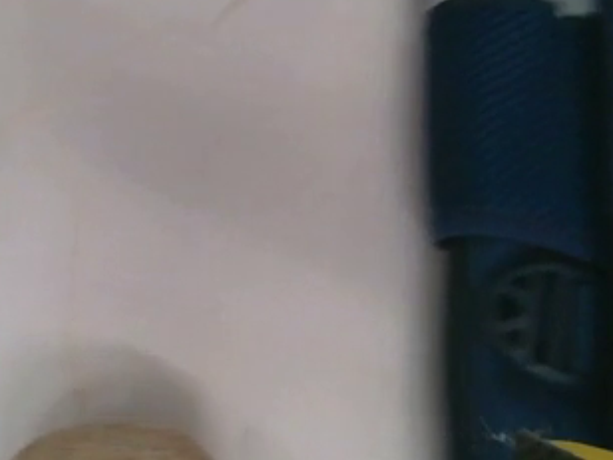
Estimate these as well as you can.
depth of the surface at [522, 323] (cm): 21.0
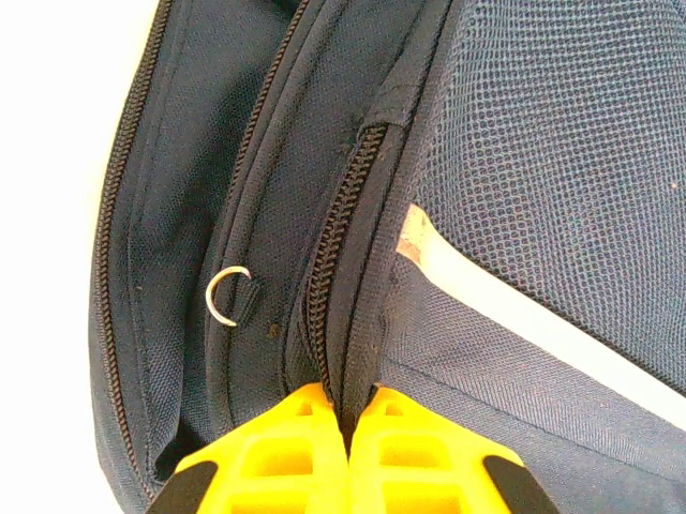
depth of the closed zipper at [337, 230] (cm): 8.3
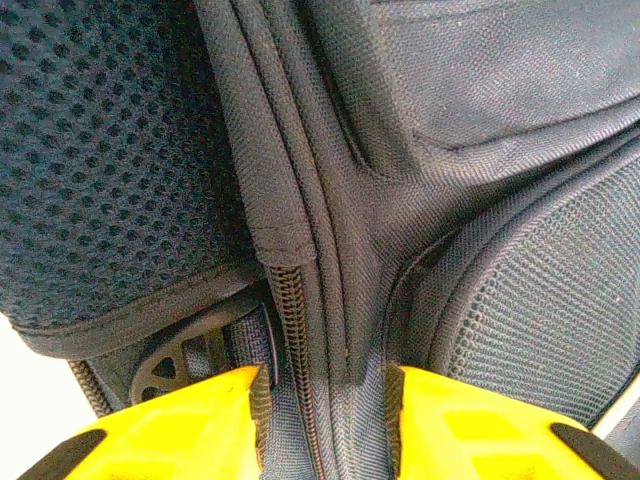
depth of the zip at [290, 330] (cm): 8.7
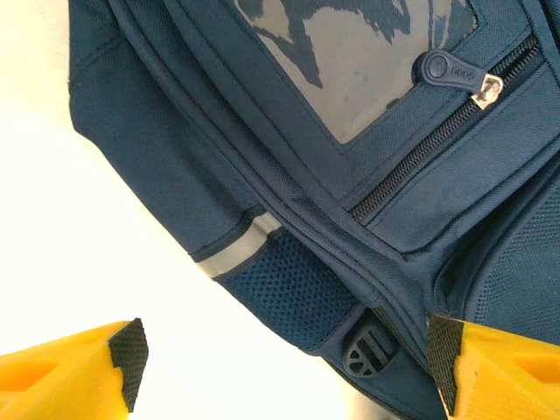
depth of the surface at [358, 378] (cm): 19.0
